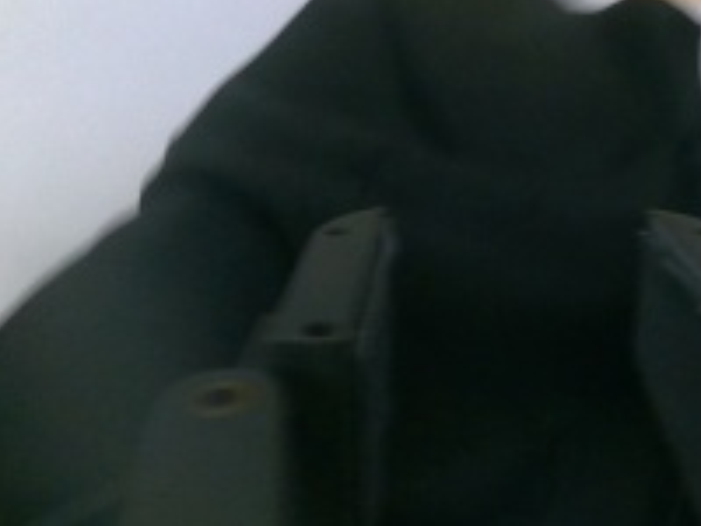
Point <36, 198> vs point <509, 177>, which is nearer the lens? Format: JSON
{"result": "point <509, 177>"}
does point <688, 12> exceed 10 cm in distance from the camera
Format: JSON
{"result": true}
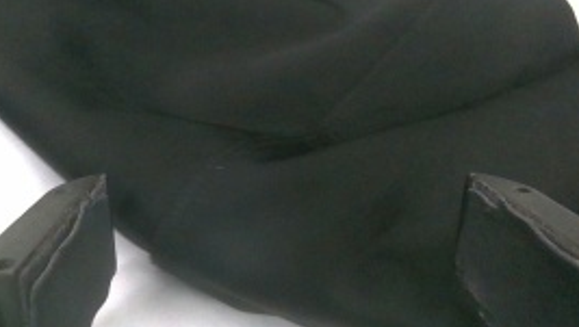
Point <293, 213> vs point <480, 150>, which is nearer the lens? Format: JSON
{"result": "point <293, 213>"}
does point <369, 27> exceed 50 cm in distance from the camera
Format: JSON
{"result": false}
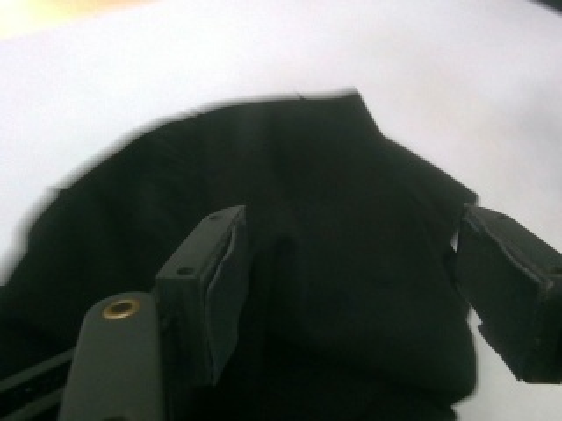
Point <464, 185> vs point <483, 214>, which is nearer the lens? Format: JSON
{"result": "point <483, 214>"}
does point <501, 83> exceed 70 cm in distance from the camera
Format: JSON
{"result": false}
